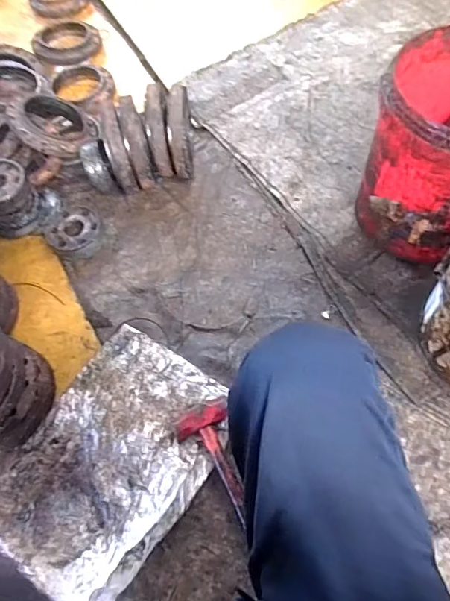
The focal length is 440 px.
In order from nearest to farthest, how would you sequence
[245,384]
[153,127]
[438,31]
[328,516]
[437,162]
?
[328,516]
[245,384]
[437,162]
[438,31]
[153,127]

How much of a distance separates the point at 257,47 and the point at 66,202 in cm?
72.2

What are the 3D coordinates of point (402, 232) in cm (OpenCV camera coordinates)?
(35.1, -13.5, 86.8)

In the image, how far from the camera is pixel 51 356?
0.874 metres

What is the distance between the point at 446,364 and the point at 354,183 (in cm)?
46.8

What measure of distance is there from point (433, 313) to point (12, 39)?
1391 millimetres

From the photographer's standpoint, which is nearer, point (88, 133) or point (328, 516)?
point (328, 516)

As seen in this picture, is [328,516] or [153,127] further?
[153,127]

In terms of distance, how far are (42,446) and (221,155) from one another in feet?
2.489

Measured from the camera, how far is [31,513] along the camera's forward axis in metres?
0.747

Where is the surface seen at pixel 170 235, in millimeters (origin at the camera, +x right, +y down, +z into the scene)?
(-122, -147, 991)

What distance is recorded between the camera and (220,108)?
3.742ft

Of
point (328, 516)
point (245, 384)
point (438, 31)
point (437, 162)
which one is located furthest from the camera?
point (438, 31)

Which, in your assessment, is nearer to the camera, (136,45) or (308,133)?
(308,133)

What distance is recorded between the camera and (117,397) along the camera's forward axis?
80.2cm

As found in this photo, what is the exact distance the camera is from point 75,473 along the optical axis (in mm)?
776

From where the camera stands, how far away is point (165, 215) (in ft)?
3.329

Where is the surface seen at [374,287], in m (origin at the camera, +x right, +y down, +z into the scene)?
(0.311, -0.027, 0.916)

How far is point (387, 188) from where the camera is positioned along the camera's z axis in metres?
0.819

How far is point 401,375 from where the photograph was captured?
0.822 m

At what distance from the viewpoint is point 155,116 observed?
915 mm

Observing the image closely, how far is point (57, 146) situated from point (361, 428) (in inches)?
36.01

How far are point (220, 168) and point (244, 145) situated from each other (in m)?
0.094
